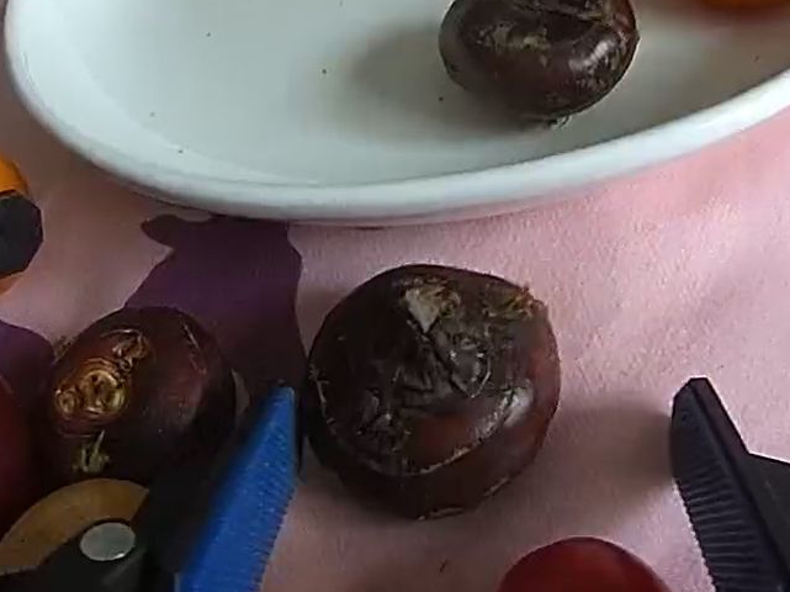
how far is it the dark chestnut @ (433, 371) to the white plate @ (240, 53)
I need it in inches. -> About 4.7 in apart.
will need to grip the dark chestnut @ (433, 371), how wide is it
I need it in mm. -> 40 mm
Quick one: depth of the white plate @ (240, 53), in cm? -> 19.2 cm, roughly.
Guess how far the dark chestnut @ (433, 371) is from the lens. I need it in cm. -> The dark chestnut @ (433, 371) sits about 11.1 cm away.
